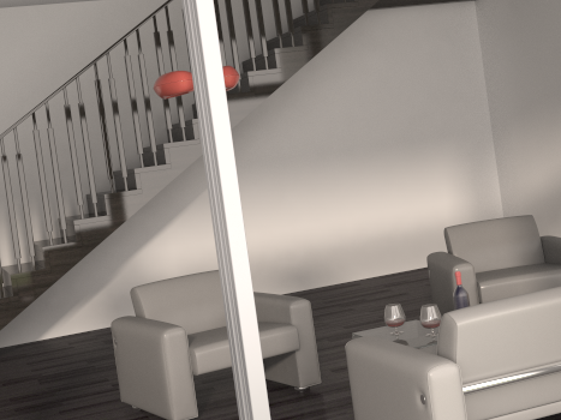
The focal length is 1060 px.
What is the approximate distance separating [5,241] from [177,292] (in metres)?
3.56

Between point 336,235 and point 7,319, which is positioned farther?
point 336,235

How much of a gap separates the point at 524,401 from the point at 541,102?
638 centimetres

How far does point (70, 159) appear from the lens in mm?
9773

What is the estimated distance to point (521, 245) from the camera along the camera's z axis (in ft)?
24.3

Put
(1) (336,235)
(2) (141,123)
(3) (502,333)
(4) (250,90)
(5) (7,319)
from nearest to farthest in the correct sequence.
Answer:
(3) (502,333)
(5) (7,319)
(4) (250,90)
(2) (141,123)
(1) (336,235)

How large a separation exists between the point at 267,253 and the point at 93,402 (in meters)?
3.83

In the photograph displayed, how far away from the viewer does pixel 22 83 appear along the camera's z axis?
31.6 ft

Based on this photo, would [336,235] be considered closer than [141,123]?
No

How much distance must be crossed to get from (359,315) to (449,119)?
319 centimetres

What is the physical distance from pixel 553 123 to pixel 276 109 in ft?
8.76

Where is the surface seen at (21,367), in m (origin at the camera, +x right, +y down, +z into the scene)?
(-2.01, 1.22, 8.43)

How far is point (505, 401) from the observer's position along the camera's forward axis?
167 inches

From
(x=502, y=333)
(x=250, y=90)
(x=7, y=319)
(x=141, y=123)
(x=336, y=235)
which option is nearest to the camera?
(x=502, y=333)

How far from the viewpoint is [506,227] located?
7444 mm

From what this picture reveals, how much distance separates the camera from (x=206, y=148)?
10.9 feet

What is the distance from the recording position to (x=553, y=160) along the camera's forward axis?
1017 centimetres

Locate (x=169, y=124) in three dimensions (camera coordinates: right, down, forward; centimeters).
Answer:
(-94, -73, 906)

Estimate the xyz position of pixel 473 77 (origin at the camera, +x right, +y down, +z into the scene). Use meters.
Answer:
(2.04, -1.40, 11.09)

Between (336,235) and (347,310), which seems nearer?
(347,310)

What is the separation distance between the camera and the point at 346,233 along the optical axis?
10.6 metres

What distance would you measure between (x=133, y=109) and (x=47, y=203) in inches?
41.3

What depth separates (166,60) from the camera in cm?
1004
